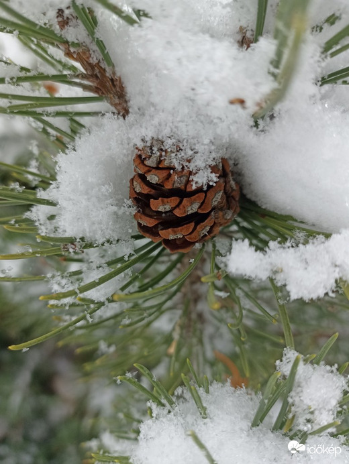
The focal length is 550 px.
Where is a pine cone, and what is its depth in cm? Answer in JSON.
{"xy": [179, 200], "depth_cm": 17.0}
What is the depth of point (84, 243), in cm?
18.0
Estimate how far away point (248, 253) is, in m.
0.170
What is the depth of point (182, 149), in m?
0.170
